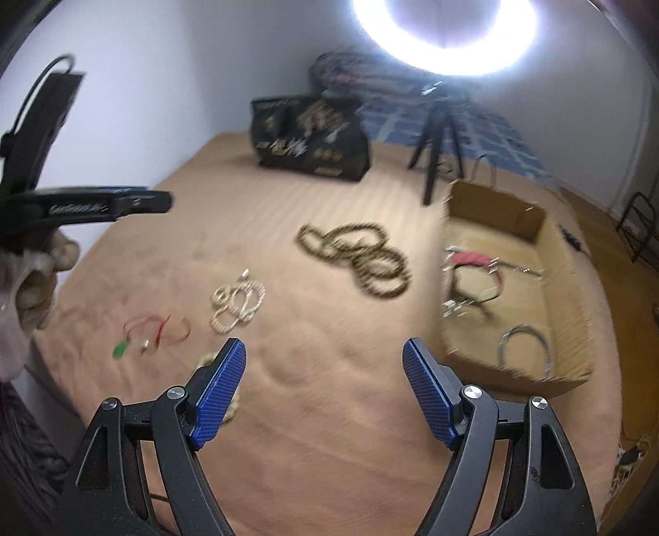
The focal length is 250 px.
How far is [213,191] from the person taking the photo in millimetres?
440

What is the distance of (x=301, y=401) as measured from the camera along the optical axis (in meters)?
0.200

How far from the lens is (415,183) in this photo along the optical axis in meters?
0.419

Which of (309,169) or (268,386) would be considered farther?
(309,169)

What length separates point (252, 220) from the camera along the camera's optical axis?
1.207 feet

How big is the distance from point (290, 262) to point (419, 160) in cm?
38.3

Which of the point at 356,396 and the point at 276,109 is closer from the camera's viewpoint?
the point at 356,396

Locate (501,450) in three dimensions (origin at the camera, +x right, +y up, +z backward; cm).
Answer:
(15.9, -15.8, -14.3)

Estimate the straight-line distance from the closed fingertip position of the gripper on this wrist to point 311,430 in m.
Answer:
0.108

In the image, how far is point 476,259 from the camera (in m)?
0.210

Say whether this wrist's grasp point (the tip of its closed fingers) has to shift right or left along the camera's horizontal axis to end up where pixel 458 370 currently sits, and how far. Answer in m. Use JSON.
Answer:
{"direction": "right", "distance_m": 0.104}

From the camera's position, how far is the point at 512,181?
430mm

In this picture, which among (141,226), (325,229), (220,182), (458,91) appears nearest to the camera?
(325,229)

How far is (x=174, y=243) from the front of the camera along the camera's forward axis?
0.352 m

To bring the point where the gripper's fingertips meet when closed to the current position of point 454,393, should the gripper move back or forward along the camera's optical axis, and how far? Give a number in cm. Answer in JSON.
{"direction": "back", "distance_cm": 5.9}

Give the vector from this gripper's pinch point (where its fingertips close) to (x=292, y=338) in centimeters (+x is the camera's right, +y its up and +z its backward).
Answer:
(-3.2, -2.6, -11.1)

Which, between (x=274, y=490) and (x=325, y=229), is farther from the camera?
(x=325, y=229)

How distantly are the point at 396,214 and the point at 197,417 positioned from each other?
354mm

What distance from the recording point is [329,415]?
7.49 inches

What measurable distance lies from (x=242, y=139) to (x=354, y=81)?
0.671m

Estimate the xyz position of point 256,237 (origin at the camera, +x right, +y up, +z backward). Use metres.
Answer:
(-0.094, 0.051, -0.342)

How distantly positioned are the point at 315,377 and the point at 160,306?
0.218 m

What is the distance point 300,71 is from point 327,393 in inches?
47.94

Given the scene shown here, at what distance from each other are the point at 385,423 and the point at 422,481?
0.212ft

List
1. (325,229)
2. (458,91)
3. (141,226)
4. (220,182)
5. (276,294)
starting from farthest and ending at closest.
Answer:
(458,91) > (220,182) > (141,226) > (325,229) > (276,294)

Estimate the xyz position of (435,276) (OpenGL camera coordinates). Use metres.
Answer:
(0.129, -0.003, -0.275)

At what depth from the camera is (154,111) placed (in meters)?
0.422
